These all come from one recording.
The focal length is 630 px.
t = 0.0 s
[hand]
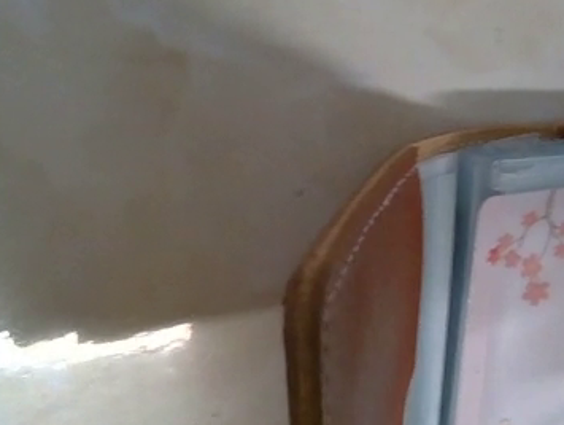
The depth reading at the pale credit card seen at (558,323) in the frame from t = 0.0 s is 121 mm.
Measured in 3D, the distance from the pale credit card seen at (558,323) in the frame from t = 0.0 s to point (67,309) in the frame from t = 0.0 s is 94 mm.
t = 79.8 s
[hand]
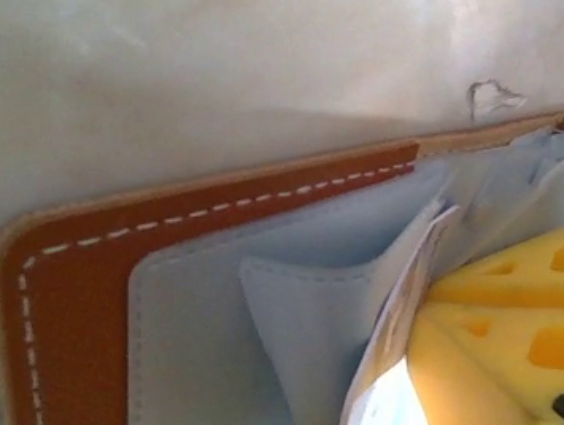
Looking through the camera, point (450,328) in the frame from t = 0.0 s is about 115 mm away.
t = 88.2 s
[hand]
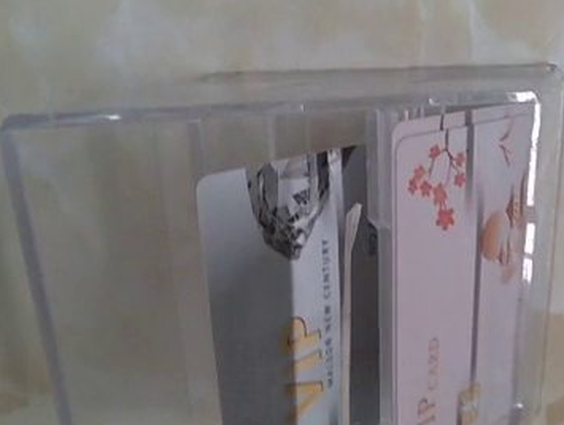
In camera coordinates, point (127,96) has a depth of 177 mm.
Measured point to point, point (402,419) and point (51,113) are 125 mm apart.
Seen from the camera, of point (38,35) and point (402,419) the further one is point (38,35).
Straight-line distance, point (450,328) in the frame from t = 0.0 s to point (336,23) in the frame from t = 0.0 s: 59 mm.
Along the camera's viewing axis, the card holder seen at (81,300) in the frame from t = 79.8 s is 66 mm out.
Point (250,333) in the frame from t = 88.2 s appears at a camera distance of 131 mm.
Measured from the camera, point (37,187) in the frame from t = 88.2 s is 188 mm away.
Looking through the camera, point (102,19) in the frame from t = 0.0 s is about 100 mm away.
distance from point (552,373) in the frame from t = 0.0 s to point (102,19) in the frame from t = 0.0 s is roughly 108 mm
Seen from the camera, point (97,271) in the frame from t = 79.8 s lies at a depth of 66 mm.
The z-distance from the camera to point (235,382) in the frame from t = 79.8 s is 86 mm.
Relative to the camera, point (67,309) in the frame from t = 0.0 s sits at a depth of 112 mm.
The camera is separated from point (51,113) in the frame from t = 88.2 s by 181 mm.
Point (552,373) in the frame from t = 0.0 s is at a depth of 125 mm.
